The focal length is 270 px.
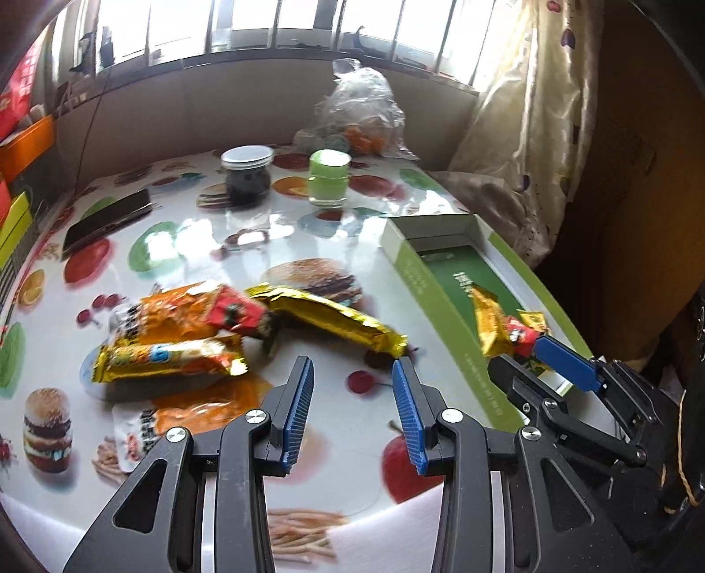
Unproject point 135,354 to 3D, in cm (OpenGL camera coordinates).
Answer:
(-15.6, -4.2, -14.8)

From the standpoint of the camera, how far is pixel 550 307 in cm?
24.8

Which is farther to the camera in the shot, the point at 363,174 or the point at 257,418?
the point at 363,174

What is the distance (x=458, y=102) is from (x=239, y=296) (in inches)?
30.48

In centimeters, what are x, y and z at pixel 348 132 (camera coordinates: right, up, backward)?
(-0.3, 31.2, -45.1)

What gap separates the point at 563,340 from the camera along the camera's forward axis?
23.5cm

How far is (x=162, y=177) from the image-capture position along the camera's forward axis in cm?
36.2

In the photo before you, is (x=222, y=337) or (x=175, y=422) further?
(x=222, y=337)

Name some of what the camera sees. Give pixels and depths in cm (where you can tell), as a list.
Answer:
- flat orange packet [193, 414]: 14.9 cm
- black phone [105, 220]
- green-lidded jar [328, 176]: 31.5 cm
- long gold bar [326, 318]: 20.8 cm
- dark jar [247, 176]: 31.1 cm
- clear plastic bag [361, 110]

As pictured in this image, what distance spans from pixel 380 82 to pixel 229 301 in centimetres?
44.3

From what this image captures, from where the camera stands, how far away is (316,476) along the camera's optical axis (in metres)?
0.146

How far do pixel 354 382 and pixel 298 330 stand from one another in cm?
6.1

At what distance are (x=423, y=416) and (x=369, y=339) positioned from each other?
0.414 feet

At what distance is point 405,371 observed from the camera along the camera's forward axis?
0.103 metres

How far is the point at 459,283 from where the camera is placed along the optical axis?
0.925 feet

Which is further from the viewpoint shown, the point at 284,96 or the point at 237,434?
the point at 284,96

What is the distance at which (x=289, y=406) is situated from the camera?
8.5 cm

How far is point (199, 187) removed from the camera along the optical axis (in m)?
0.346
